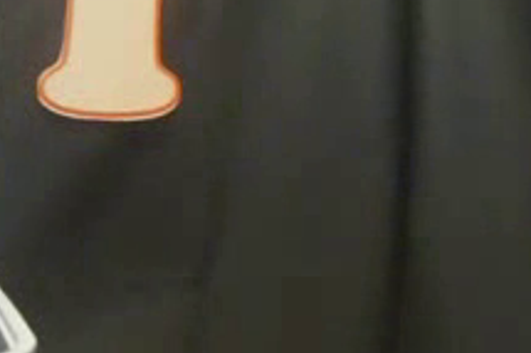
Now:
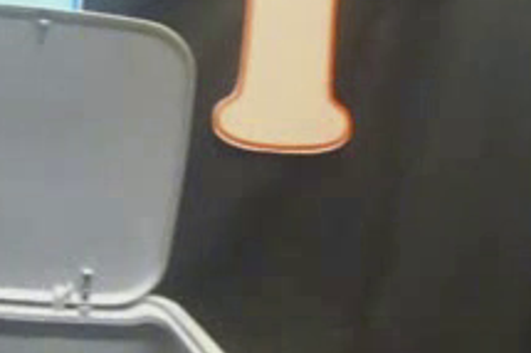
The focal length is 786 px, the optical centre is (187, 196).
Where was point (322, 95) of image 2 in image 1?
[149, 61]
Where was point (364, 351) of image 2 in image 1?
[204, 318]
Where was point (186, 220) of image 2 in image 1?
out of view
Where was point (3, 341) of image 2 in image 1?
out of view
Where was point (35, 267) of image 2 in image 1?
out of view
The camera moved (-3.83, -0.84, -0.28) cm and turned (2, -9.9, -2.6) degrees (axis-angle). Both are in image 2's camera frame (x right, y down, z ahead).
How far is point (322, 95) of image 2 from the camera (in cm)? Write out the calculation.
Same point in image 1: (149, 61)
Lens distortion: too large to triangulate
Depth ≈ 82.6 cm
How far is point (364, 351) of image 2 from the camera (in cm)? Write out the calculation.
Same point in image 1: (204, 318)
Lens distortion: too large to triangulate
Depth ≈ 85.7 cm
